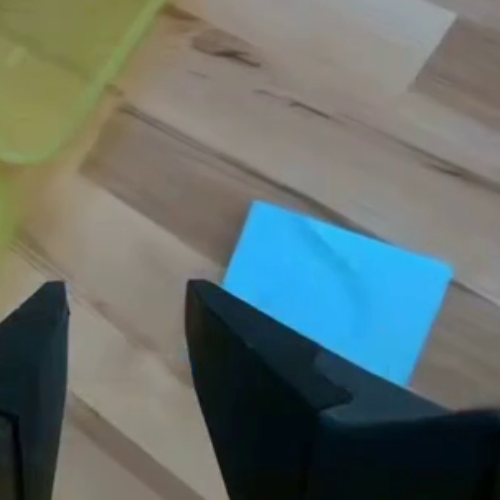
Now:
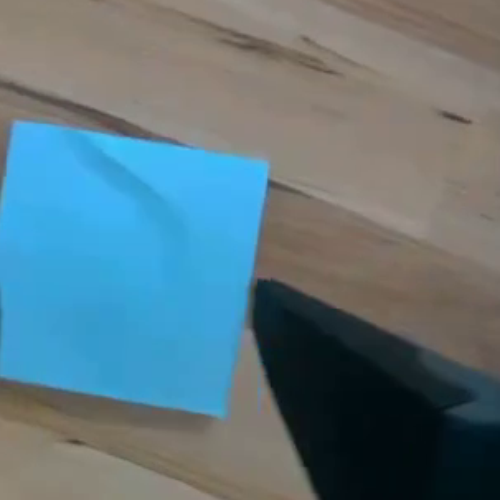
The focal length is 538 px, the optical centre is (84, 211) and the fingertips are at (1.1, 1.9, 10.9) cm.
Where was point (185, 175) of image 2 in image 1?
[379, 263]
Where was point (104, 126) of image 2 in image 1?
[321, 213]
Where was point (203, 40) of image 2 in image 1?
[412, 162]
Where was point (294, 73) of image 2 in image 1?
[490, 199]
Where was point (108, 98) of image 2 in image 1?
[327, 194]
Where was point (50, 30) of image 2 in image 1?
[291, 138]
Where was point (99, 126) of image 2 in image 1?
[317, 213]
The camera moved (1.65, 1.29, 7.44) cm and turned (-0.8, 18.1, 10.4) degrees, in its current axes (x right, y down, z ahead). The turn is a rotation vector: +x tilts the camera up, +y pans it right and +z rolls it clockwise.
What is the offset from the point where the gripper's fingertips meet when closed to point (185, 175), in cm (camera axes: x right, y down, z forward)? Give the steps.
In image 1: (379, 263)
Lens distortion: small
Corrected for the turn = (379, 263) rotated by (0.8, -18.1, -10.4) degrees = (189, 216)
Disparity in y = 216 - 175 = 41 px
Pixels from centre = 216 - 211 = 5 px
Depth = (focal length × move down - pixels from centre × move ahead) / disparity = (538 × 1.29 - 5 × 7.44) / 41 = (694.02 - 37.2) / 41 = 656.82 / 41 = 16.0 cm
Right of the camera = (x - centre x) × depth / focal length = (185 - 84) × 16.0 / 538 = 3.0 cm
Down from the camera = (y - centre y) × depth / focal length = (175 - 211) × 16.0 / 538 = -1.1 cm
Offset = (right, down, depth) - fingertips = (3.0, -1.1, 16.0) - (1.1, 1.9, 10.9) = (1.9, -3.0, 5.1) cm
Is that point where the fingertips would close? no
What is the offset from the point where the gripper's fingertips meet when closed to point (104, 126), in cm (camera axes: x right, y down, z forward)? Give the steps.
In image 1: (321, 213)
Lens distortion: small
Corrected for the turn = (321, 213) rotated by (0.8, -18.1, -10.4) degrees = (135, 181)
Disparity in y = 181 - 126 = 55 px
Pixels from centre = 181 - 211 = -30 px
Depth = (focal length × move down - pixels from centre × move ahead) / disparity = (538 × 1.29 - (-30) × 7.44) / 55 = (694.02 - (-223.2)) / 55 = 917.22 / 55 = 16.7 cm
Right of the camera = (x - centre x) × depth / focal length = (104 - 84) × 16.7 / 538 = 0.6 cm
Down from the camera = (y - centre y) × depth / focal length = (126 - 211) × 16.7 / 538 = -2.6 cm
Offset = (right, down, depth) - fingertips = (0.6, -2.6, 16.7) - (1.1, 1.9, 10.9) = (-0.5, -4.5, 5.8) cm
Is that point where the fingertips would close? no
